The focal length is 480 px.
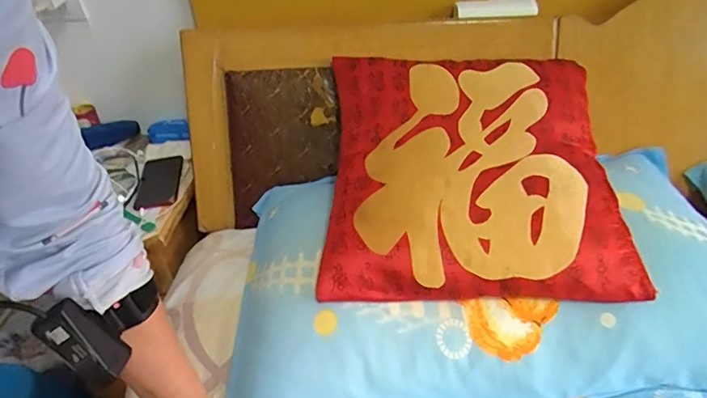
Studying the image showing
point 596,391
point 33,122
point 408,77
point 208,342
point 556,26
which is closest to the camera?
point 33,122

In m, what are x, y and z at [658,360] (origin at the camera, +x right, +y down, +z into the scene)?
(0.373, 0.198, 0.587)

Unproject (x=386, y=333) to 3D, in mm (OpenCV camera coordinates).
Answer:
(41, 167, 594)

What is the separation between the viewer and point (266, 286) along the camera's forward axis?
0.655 m

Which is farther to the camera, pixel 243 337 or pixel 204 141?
pixel 204 141

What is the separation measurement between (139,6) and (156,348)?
2.390 ft

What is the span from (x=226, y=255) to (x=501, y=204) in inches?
17.61

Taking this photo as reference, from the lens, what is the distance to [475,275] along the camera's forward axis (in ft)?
1.930

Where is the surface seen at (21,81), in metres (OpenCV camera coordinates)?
(-0.179, -0.064, 0.259)

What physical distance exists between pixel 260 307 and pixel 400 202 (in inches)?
9.19

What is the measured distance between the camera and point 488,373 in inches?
23.00

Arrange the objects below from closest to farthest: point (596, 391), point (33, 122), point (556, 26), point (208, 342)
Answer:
point (33, 122), point (596, 391), point (208, 342), point (556, 26)

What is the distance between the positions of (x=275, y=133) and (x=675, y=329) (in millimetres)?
637

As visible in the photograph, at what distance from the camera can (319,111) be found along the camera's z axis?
799 millimetres

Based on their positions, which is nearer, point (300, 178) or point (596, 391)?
point (596, 391)

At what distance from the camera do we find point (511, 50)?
0.804 meters

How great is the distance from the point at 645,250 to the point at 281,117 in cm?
57.6

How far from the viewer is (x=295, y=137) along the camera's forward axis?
809 mm

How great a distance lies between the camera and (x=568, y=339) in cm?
60.0

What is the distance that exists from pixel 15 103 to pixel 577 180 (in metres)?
0.619

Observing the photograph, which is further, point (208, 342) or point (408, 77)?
point (408, 77)

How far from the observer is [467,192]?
24.77 inches

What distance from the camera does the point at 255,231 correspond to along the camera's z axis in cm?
82.7
